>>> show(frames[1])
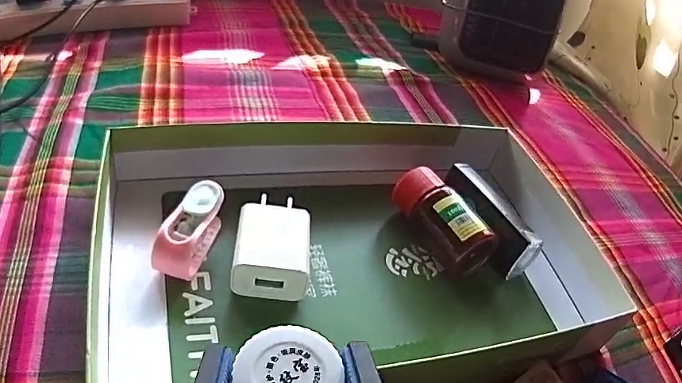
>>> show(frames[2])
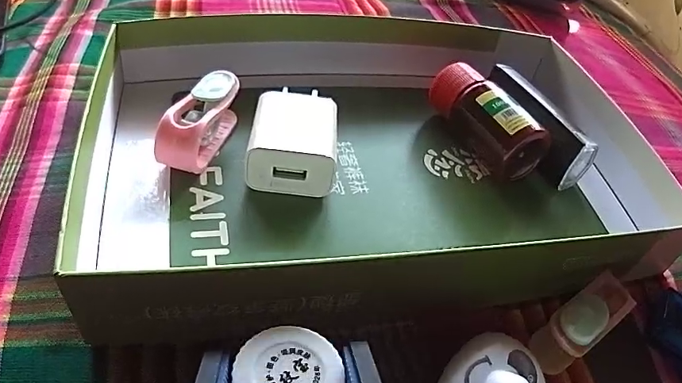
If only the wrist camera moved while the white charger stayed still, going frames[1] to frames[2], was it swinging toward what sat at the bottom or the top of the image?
the bottom

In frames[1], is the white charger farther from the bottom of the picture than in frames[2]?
no

